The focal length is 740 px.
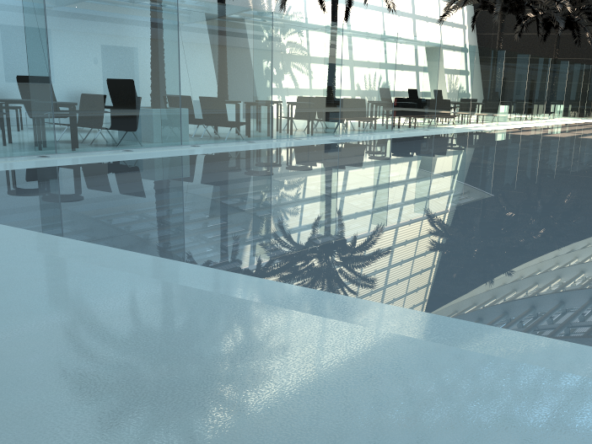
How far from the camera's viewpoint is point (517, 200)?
9.00 m

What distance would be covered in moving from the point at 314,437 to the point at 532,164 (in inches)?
470

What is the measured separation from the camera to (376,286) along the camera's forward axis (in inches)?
194

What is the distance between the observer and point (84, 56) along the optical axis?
41.1ft

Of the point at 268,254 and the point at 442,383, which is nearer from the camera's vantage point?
the point at 442,383

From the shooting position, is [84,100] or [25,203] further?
[84,100]

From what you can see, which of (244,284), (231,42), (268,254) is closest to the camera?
(244,284)

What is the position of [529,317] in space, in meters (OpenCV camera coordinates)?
(1.39, 0.57, 4.29)

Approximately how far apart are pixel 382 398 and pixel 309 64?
15.3m

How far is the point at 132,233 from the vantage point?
21.1 ft

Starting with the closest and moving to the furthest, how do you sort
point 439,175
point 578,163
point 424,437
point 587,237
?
point 424,437, point 587,237, point 439,175, point 578,163

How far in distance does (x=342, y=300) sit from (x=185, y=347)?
1292mm

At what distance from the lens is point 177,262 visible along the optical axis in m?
5.43

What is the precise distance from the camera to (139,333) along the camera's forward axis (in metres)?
3.75

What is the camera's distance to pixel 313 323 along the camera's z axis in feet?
13.0

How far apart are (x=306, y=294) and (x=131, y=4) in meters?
9.91

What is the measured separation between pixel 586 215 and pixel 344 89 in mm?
11605

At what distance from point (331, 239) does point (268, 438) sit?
12.7 ft

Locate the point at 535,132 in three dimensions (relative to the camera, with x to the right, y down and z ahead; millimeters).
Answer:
(7909, -2925, 24380)

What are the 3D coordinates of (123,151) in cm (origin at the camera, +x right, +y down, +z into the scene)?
(-295, -118, 1313)

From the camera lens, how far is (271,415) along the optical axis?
281 centimetres

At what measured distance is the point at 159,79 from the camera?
45.7 ft

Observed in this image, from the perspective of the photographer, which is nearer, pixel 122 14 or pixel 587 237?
pixel 587 237
